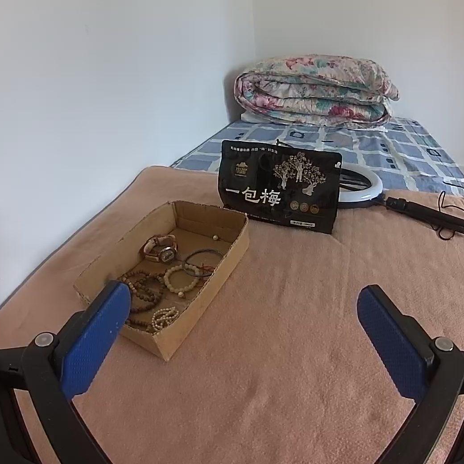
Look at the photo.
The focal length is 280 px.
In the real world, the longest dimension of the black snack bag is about 23.6 cm.
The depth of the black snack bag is 51.0 cm.
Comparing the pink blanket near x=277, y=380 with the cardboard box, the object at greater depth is the cardboard box.
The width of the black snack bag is 14.8 cm.
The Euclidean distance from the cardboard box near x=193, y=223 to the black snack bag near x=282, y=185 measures 18.2 cm.
